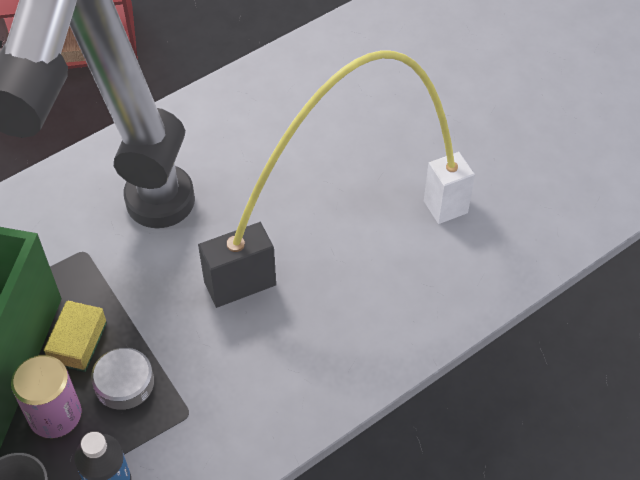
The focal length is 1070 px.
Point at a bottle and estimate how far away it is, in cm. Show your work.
Position in the image: (101, 458)
Edges: (75, 456), (124, 456)
Apparent size = 124 - 75 = 49 px
Physical size ≈ 6.1 cm
Depth = focal length * physical size / apparent size = 1070 * 6.1 / 49 = 133.2 cm
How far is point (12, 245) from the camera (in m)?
1.50
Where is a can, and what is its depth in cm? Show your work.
Position in the image: (46, 396)
Edges: (22, 409), (71, 384)
Apparent size = sqrt((71 - 22)^2 + (409 - 384)^2) = 55 px
Physical size ≈ 7.1 cm
Depth = focal length * physical size / apparent size = 1070 * 7.1 / 55 = 138.1 cm
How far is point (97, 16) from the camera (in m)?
1.38
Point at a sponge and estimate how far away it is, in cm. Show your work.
Position in the image: (76, 335)
Edges: (55, 325), (97, 344)
Apparent size = sqrt((97 - 55)^2 + (344 - 325)^2) = 46 px
Physical size ≈ 6.6 cm
Depth = focal length * physical size / apparent size = 1070 * 6.6 / 46 = 153.5 cm
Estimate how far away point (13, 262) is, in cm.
153.5
